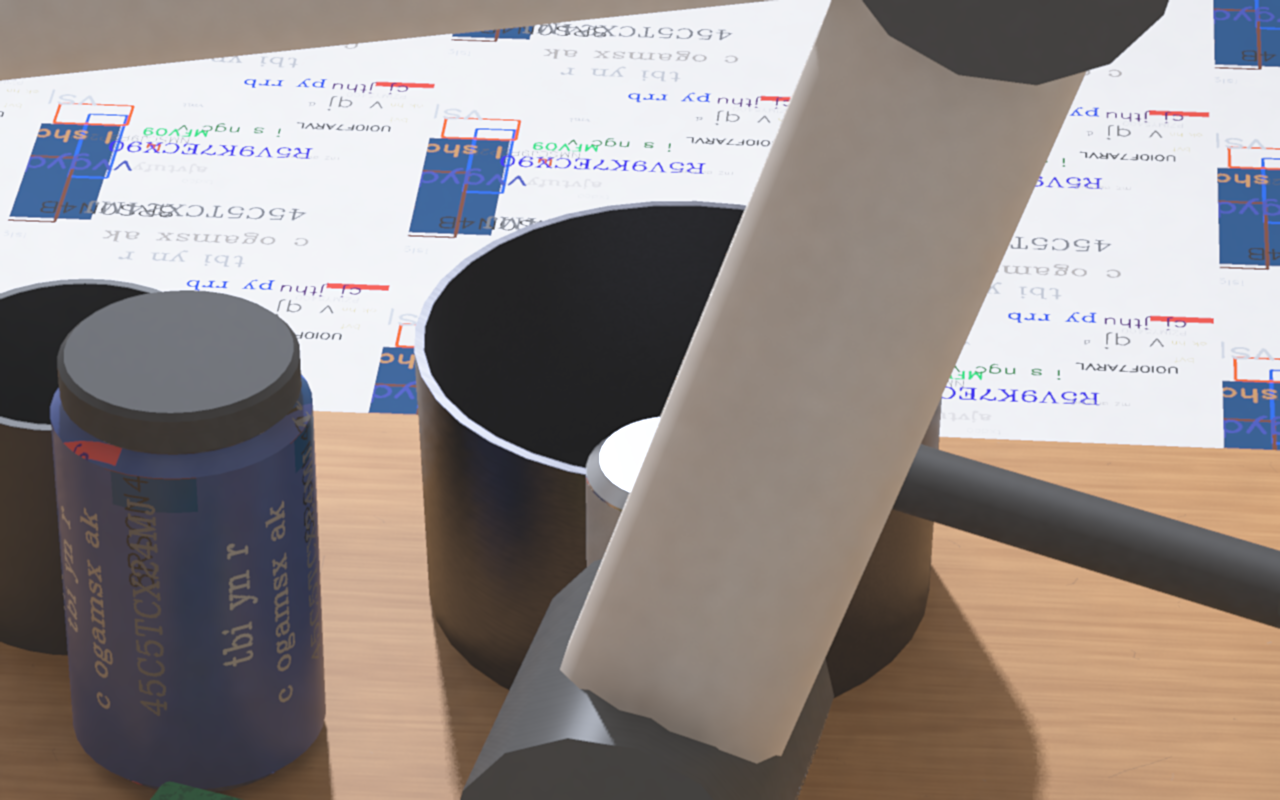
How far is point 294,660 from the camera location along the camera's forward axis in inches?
64.89

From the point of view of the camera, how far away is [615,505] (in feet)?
5.130

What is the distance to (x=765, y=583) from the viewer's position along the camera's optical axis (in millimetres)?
1310

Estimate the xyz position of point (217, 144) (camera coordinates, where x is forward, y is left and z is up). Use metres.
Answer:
(3.222, 0.255, 0.154)

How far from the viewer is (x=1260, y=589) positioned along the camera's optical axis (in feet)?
5.076

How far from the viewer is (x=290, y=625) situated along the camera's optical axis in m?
1.640

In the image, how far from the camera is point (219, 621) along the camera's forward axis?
1621mm

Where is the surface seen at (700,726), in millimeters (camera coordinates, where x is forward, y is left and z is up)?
(1338, -15, -82)

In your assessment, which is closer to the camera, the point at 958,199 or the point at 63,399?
the point at 958,199

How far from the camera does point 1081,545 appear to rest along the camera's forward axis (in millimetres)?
1594

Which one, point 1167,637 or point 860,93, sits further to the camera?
point 1167,637

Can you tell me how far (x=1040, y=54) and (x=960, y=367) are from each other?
181.9cm

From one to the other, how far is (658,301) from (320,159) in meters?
1.430

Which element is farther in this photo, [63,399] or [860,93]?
[63,399]

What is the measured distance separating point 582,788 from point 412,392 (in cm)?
165.7

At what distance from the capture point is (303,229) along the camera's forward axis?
10.296 feet

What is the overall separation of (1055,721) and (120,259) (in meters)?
1.493
